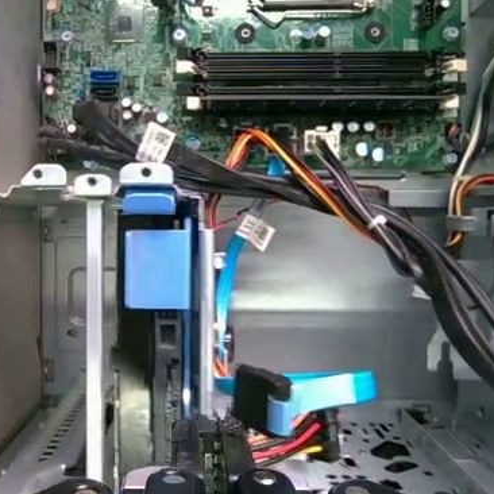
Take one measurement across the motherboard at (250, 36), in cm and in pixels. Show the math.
Real size ≈ 24.1 cm
Opposite edges: (46, 36), (460, 36)
Size in pixels = 460 - 46 = 414 px
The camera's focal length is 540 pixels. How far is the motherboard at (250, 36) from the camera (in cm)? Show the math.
Depth = focal length · real size / size in pixels = 540 · 24.1 / 414 = 31.4 cm
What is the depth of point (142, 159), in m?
0.251
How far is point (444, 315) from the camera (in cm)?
21.7
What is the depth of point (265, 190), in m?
0.259
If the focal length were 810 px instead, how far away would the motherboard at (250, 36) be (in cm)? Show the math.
Depth = focal length · real size / size in pixels = 810 · 24.1 / 414 = 47.2 cm
